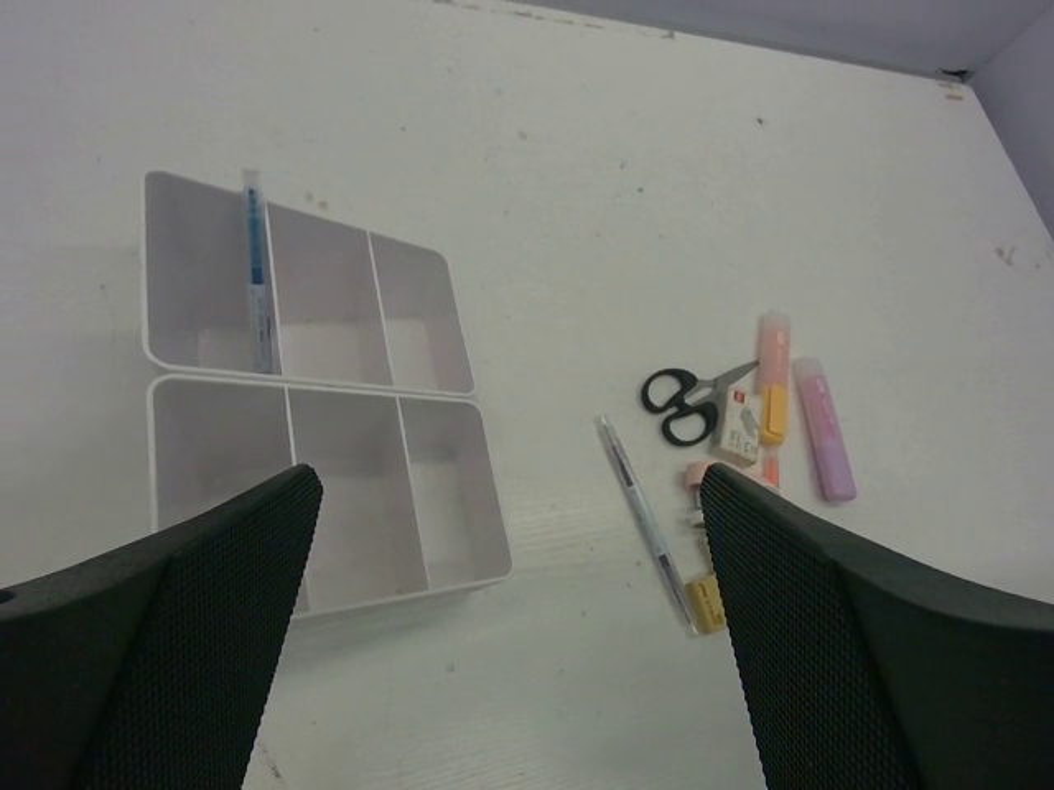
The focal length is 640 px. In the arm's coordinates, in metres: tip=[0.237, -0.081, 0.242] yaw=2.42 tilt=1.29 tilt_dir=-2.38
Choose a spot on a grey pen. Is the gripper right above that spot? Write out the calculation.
Grey pen: pixel (610, 436)
Going straight down, the gripper lands at: (412, 596)
Gap right in the image: about 0.137 m
Gap up in the image: about 0.122 m
Image right, in the arm's axes = (cos(yaw), sin(yaw)) = (cos(2.42), sin(2.42)) = (-0.751, 0.661)
Image up, in the arm's axes = (-sin(yaw), cos(yaw)) = (-0.661, -0.751)
Move = gap right * image right + gap up * image up = 0.137 * (-0.751, 0.661) + 0.122 * (-0.661, -0.751) = (-0.184, -0.001) m
New position = tip + move = (0.237, -0.081) + (-0.184, -0.001) = (0.053, -0.082) m
Length of the move = sqrt((-0.184)^2 + (-0.001)^2) = 0.184 m
Lined up (within 0.02 m)? 0.184 >= 0.02, so no
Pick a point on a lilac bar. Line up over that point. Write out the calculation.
Lilac bar: pixel (820, 418)
Going straight down, the gripper lands at: (412, 596)
Gap right in the image: about 0.312 m
Gap up in the image: about 0.154 m
Image right, in the arm's axes = (cos(yaw), sin(yaw)) = (cos(2.42), sin(2.42)) = (-0.751, 0.661)
Image up, in the arm's axes = (-sin(yaw), cos(yaw)) = (-0.661, -0.751)
Move = gap right * image right + gap up * image up = 0.312 * (-0.751, 0.661) + 0.154 * (-0.661, -0.751) = (-0.336, 0.091) m
New position = tip + move = (0.237, -0.081) + (-0.336, 0.091) = (-0.099, 0.010) m
Length of the move = sqrt((-0.336)^2 + 0.091^2) = 0.348 m
Lined up before the move (within 0.02 m)? 0.348 >= 0.02, so no
